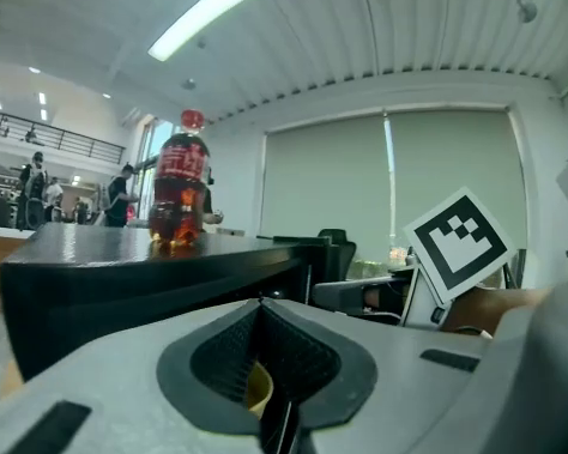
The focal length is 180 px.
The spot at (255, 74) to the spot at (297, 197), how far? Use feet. 5.5 ft or so.
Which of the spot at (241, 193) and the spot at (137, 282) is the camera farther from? The spot at (241, 193), it's more distant.
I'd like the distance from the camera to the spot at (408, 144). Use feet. Its depth is about 6.0 ft.
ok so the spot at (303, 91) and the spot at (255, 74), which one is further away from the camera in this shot The spot at (303, 91) is the more distant one.
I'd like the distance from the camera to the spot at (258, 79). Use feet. 6.0 ft or so.
